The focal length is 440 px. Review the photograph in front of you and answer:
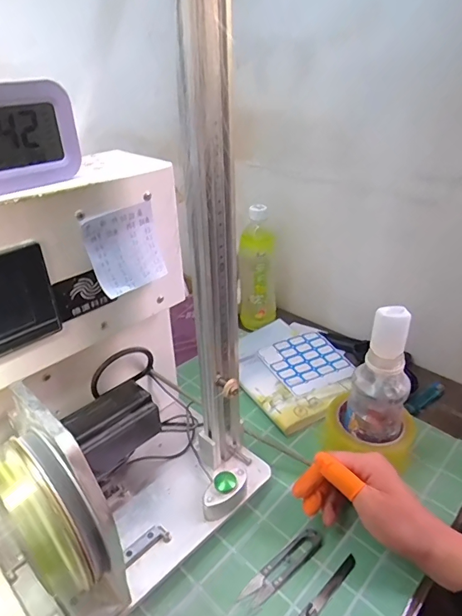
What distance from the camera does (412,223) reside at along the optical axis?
62.1cm

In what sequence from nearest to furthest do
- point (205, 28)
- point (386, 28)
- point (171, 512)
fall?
point (205, 28) < point (171, 512) < point (386, 28)

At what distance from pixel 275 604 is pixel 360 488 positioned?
0.129 metres

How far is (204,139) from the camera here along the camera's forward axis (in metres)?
0.346

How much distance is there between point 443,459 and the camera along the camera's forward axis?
1.689 ft

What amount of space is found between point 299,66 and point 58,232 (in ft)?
1.561

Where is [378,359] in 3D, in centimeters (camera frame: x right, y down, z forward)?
(15.5, 5.4, 45.7)

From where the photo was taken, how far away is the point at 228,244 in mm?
384

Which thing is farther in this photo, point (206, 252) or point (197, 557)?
point (197, 557)

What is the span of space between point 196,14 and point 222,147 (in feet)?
0.292

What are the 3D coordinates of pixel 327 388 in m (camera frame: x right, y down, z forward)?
(0.135, 0.113, 0.612)

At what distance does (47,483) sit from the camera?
0.279m

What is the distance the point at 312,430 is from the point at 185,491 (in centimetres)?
18.6

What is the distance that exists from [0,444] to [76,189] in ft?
0.837

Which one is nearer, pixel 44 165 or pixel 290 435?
pixel 44 165

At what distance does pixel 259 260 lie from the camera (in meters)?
0.712

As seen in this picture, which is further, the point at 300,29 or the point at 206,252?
the point at 300,29

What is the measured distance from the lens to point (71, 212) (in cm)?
36.4

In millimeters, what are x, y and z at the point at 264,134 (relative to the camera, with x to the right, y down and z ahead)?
(54, -282, 709)

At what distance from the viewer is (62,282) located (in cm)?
37.6

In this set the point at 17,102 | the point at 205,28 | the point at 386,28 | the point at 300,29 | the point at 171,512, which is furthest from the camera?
the point at 300,29

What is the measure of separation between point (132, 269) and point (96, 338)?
0.258 feet

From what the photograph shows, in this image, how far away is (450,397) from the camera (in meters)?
0.594
